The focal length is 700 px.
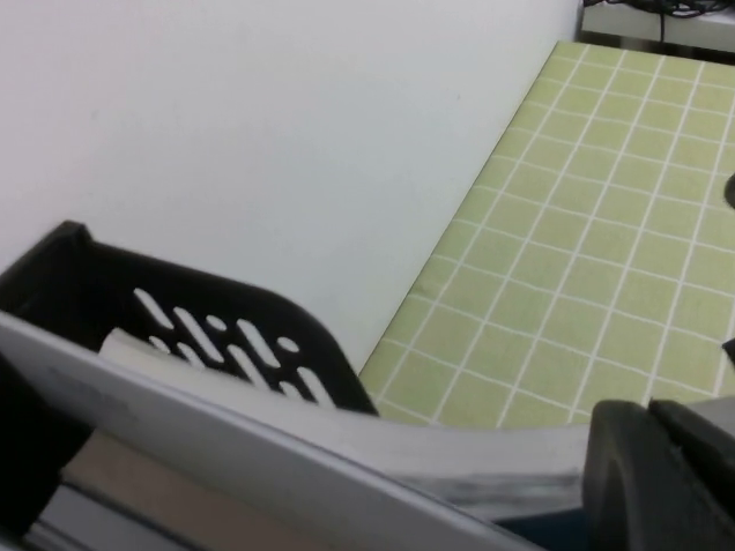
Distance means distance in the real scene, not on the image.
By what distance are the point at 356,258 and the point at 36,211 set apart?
0.254 m

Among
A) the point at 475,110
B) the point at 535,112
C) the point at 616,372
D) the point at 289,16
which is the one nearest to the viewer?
the point at 289,16

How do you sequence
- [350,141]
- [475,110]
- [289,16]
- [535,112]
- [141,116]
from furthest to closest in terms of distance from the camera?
[535,112]
[475,110]
[350,141]
[289,16]
[141,116]

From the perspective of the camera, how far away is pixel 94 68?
0.239m

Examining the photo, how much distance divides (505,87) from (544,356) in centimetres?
28.7

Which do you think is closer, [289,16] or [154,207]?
[154,207]

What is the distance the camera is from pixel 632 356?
51.3 cm

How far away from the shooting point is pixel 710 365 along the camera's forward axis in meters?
0.504

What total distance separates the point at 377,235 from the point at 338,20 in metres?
0.160

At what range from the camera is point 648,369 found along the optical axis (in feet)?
1.655

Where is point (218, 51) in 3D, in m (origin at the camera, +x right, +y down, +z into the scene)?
(-0.061, -0.092, 0.292)

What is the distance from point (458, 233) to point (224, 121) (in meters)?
0.343

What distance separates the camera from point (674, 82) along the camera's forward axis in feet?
2.519

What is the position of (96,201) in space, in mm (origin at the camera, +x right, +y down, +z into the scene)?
(-97, -27, 255)

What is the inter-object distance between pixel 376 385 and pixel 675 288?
25.0 cm

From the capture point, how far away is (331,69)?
1.233ft

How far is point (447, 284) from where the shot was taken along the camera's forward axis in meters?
0.575

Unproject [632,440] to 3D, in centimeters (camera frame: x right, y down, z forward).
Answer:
(3.7, 2.3, 9.7)

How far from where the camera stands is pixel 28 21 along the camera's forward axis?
0.700ft

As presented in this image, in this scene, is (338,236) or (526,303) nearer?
(338,236)

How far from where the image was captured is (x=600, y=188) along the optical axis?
2.128ft

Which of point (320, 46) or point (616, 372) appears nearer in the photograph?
point (320, 46)

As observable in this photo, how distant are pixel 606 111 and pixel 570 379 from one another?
0.354 meters
